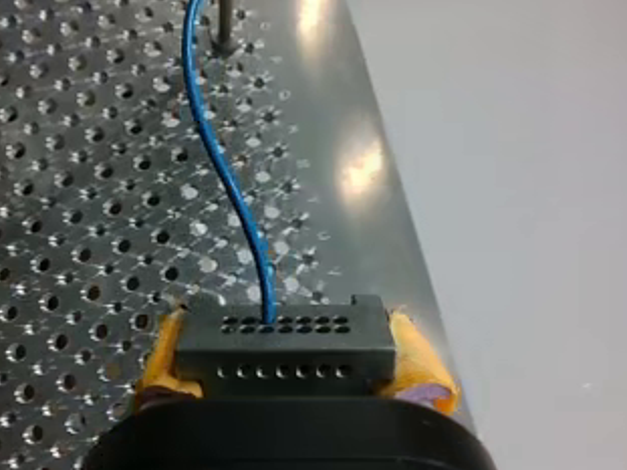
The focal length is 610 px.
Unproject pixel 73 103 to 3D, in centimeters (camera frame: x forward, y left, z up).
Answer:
(31.2, 12.5, 6.8)

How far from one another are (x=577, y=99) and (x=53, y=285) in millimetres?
305

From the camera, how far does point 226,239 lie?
1.027 ft

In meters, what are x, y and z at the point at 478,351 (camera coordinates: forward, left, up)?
(0.326, -0.087, -0.062)

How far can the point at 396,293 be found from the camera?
1.050ft

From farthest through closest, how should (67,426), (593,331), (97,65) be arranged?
1. (593,331)
2. (97,65)
3. (67,426)

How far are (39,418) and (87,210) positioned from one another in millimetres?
104

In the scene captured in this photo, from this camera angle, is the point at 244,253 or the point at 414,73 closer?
the point at 244,253

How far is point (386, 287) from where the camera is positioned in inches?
12.59

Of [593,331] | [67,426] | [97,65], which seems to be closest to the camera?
[67,426]

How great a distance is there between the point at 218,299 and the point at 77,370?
0.076 m

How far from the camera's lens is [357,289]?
0.317 meters

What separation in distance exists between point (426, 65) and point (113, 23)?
17.3 centimetres

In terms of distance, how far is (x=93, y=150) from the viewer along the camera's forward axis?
0.309 metres

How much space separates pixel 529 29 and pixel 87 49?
0.249m

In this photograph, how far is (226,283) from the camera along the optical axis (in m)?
0.307

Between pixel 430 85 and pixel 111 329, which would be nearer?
pixel 111 329

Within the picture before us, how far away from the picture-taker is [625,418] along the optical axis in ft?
1.100

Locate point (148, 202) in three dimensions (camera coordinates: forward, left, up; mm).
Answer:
(314, 87, 17)

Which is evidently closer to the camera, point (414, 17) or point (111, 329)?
point (111, 329)

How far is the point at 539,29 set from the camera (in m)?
0.365

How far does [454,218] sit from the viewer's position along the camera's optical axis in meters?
0.336

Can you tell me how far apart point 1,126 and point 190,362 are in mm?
252
